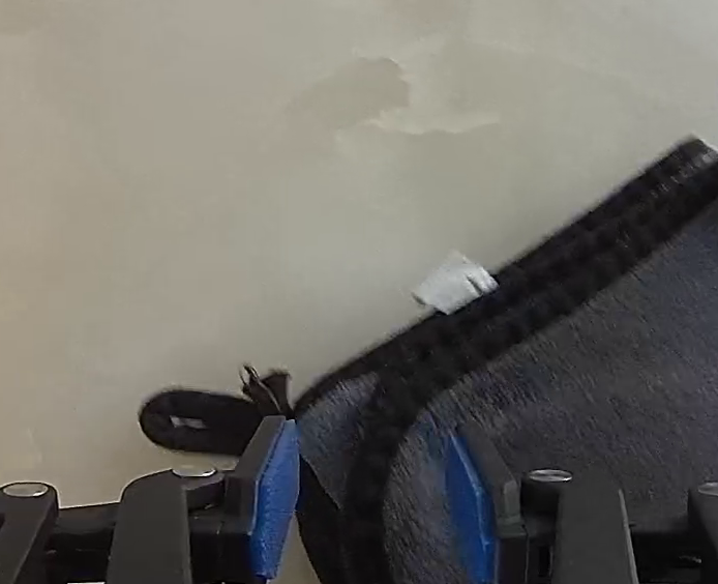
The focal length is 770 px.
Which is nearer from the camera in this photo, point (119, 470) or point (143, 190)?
point (119, 470)

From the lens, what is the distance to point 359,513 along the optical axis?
0.593 ft

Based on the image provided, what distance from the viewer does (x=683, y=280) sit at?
209 millimetres

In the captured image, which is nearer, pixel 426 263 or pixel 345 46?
pixel 426 263

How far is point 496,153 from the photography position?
0.266 meters

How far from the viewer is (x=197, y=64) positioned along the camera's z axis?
300 mm

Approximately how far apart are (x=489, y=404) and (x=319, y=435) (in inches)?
1.72

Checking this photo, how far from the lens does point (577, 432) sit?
7.32 inches

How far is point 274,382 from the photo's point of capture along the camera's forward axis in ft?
0.688

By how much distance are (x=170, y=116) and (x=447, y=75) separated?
108 mm

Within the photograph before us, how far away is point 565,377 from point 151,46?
222 mm

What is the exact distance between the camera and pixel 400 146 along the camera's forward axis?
270mm

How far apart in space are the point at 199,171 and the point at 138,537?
0.197 m

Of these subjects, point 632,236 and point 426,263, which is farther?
point 426,263

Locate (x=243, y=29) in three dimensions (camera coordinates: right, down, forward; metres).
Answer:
(-0.049, -0.111, 0.314)

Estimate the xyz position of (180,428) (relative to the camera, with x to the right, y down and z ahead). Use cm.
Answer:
(-4.9, 3.7, 20.5)

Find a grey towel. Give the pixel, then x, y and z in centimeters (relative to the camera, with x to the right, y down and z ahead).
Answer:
(707, 357), at (9.5, 1.9, 19.6)

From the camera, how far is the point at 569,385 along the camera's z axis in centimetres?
19.5

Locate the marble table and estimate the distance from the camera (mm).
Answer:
(119, 140), 278 mm
